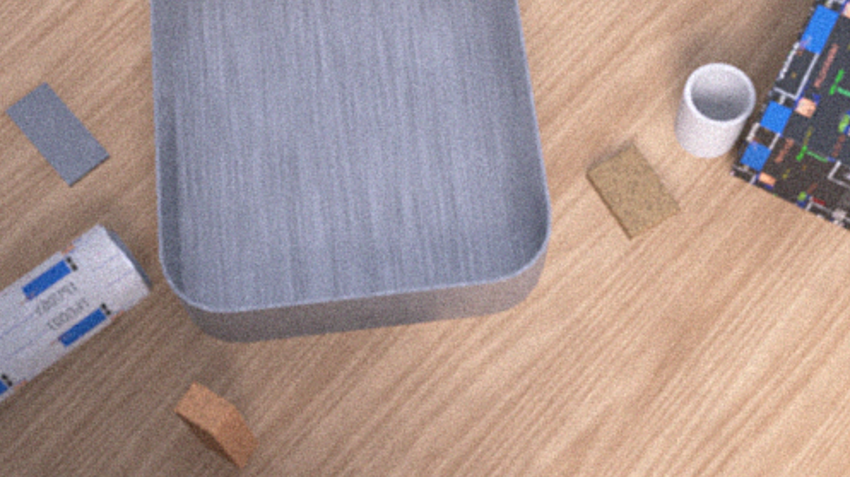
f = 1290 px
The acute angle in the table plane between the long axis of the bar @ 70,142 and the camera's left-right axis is 48°.
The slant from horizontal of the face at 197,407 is 0°.
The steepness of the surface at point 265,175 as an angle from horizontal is 0°.
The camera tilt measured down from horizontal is 70°.
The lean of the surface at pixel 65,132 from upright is 90°.
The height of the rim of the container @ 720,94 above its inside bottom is 2 inches.
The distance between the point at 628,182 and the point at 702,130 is 2 inches.
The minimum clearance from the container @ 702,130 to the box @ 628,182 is 1 inch.
